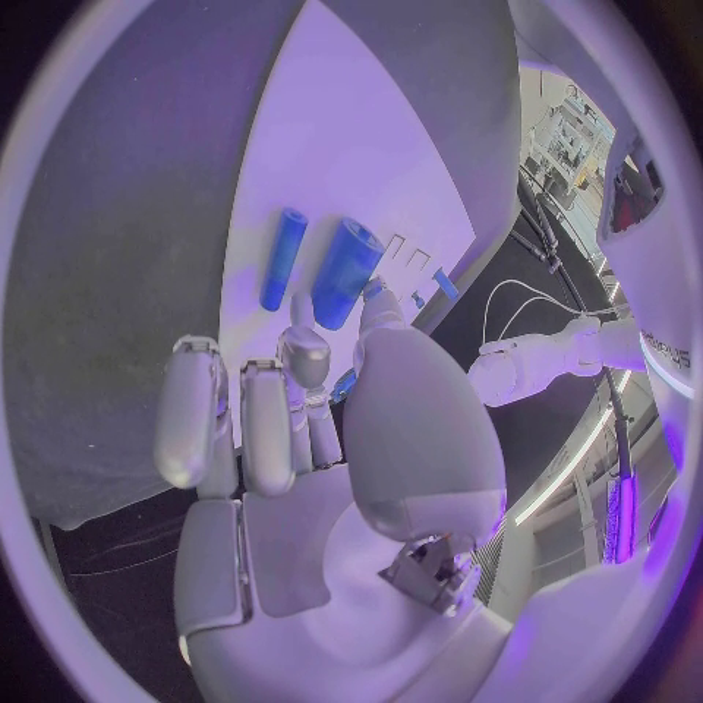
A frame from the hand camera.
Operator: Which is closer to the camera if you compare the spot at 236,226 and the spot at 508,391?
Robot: the spot at 236,226
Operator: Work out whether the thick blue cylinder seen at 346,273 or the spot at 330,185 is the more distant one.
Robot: the thick blue cylinder seen at 346,273
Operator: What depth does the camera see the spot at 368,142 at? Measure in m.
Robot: about 0.088 m
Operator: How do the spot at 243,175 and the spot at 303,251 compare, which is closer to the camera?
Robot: the spot at 243,175
